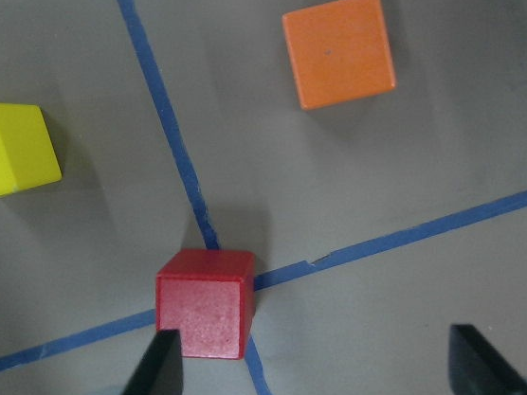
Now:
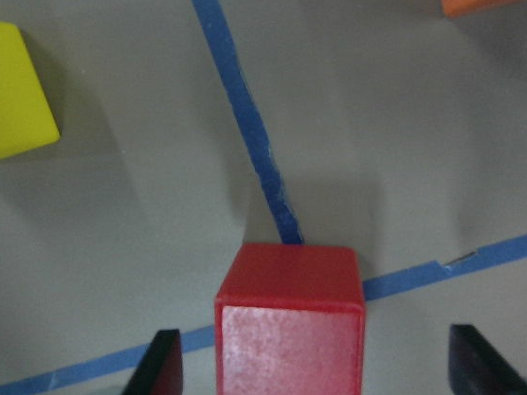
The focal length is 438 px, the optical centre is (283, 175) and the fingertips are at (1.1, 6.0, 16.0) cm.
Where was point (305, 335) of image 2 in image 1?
[209, 296]
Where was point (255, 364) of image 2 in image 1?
[179, 315]
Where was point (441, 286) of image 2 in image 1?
[308, 278]
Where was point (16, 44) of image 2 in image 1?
[37, 118]
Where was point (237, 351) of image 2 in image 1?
[169, 307]
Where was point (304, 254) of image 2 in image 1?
[219, 254]
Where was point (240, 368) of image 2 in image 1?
[170, 318]
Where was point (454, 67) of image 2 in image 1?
[310, 139]
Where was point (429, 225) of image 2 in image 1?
[300, 237]
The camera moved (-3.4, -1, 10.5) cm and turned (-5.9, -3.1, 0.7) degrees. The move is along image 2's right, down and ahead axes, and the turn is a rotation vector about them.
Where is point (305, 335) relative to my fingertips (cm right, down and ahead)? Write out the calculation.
Same point in image 1: (209, 296)
Lens distortion: small
Corrected for the turn = (209, 296) rotated by (5.9, 3.1, -0.7) degrees = (236, 249)
Parallax in y = 249 - 335 = -86 px
Pixels from centre = 249 - 175 = 74 px
Depth = (focal length * move down - pixels from centre * move ahead) / parallax = (438 * (-1) - 74 * 10.5) / (-86) = (-438 - 777) / (-86) = -1215 / (-86) = 14.1 cm
Right of the camera = (x - centre x) * depth / focal length = (305 - 283) * 14.1 / 438 = 0.7 cm
Down from the camera = (y - centre y) * depth / focal length = (335 - 175) * 14.1 / 438 = 5.2 cm
From the fingertips = (right, down, depth) - fingertips = (0.7, 5.2, 14.1) - (1.1, 6.0, 16.0) = (-0.4, -0.8, -1.9) cm
Between the fingers? yes
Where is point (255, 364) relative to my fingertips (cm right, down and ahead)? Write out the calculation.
Same point in image 1: (179, 315)
Lens distortion: small
Corrected for the turn = (179, 315) rotated by (5.9, 3.1, -0.7) degrees = (208, 267)
Parallax in y = 267 - 364 = -97 px
Pixels from centre = 267 - 175 = 92 px
Depth = (focal length * move down - pixels from centre * move ahead) / parallax = (438 * (-1) - 92 * 10.5) / (-97) = (-438 - 966) / (-97) = -1404 / (-97) = 14.5 cm
Right of the camera = (x - centre x) * depth / focal length = (255 - 283) * 14.5 / 438 = -0.9 cm
Down from the camera = (y - centre y) * depth / focal length = (364 - 175) * 14.5 / 438 = 6.3 cm
From the fingertips = (right, down, depth) - fingertips = (-0.9, 6.3, 14.5) - (1.1, 6.0, 16.0) = (-2.0, 0.3, -1.5) cm
Between the fingers? maybe
